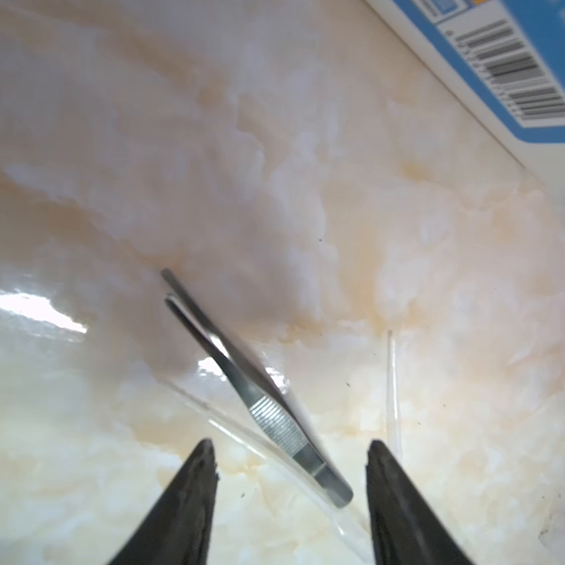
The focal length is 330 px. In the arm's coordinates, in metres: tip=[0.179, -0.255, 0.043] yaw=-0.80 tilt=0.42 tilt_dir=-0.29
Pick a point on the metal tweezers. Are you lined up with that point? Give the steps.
Metal tweezers: pixel (272, 415)
Spot straight below the gripper: (249, 385)
Error right in the picture ≈ 0.009 m
Error up in the picture ≈ -0.015 m
Picture right, in the arm's axes = (cos(yaw), sin(yaw)) = (cos(-0.80), sin(-0.80)) = (0.697, -0.717)
Picture up, in the arm's axes = (-sin(yaw), cos(yaw)) = (0.717, 0.697)
Move = error right × picture right + error up × picture up = 0.009 × (0.697, -0.717) + (-0.015) × (0.717, 0.697) = (-0.004, -0.017) m
New position = tip + move = (0.179, -0.255) + (-0.004, -0.017) = (0.175, -0.272) m
Length of the move = √((-0.004)² + (-0.017)²) = 0.017 m
Lined up (within 0.02 m)? 0.017 < 0.02, so yes
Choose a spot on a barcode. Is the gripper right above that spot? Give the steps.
Barcode: pixel (514, 72)
Spot straight below the gripper: (249, 385)
Error right in the picture ≈ 0.069 m
Error up in the picture ≈ 0.099 m
Picture right, in the arm's axes = (cos(yaw), sin(yaw)) = (cos(-0.80), sin(-0.80)) = (0.697, -0.717)
Picture up, in the arm's axes = (-sin(yaw), cos(yaw)) = (0.717, 0.697)
Move = error right × picture right + error up × picture up = 0.069 × (0.697, -0.717) + 0.099 × (0.717, 0.697) = (0.119, 0.020) m
New position = tip + move = (0.179, -0.255) + (0.119, 0.020) = (0.298, -0.235) m
Length of the move = √(0.119² + 0.020²) = 0.121 m
Lined up (within 0.02 m)? 0.121 ≥ 0.02, so no
